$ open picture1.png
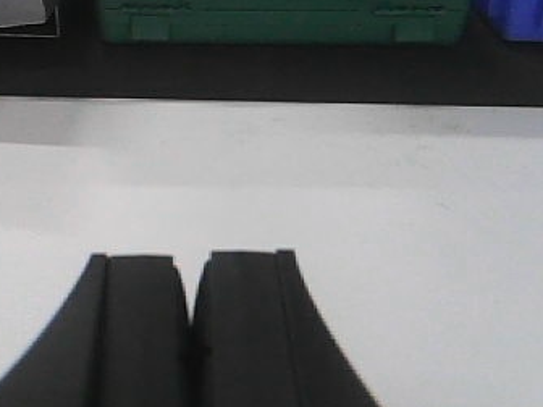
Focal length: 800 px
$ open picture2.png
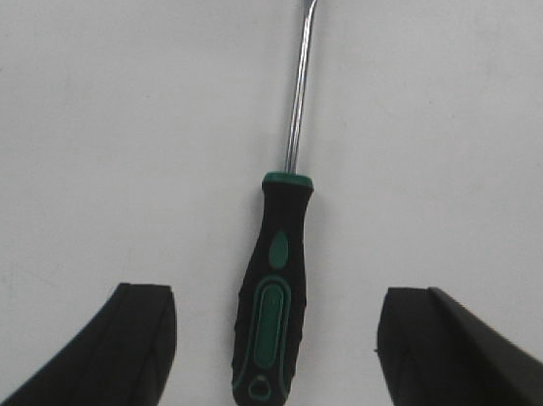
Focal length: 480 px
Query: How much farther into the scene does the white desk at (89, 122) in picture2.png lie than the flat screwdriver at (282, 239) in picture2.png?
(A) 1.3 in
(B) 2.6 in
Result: (A)
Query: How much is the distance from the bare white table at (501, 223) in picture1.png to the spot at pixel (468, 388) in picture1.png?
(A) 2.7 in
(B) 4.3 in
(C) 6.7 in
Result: (C)
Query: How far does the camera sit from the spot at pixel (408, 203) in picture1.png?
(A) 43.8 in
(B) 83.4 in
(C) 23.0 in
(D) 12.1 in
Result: (C)
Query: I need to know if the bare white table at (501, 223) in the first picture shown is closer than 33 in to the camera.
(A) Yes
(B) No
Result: (A)
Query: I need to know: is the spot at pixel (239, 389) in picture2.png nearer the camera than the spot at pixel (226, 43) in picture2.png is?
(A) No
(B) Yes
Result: (B)
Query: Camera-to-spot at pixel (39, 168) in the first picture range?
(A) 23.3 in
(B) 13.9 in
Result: (A)
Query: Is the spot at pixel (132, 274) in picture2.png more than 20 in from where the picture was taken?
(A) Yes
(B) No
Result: (B)
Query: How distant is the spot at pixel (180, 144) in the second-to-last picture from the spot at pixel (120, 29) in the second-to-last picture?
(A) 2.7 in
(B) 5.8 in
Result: (B)
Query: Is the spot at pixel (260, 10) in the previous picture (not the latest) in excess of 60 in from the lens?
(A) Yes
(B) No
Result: (B)
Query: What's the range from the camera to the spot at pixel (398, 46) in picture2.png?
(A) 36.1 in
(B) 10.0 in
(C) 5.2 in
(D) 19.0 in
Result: (B)
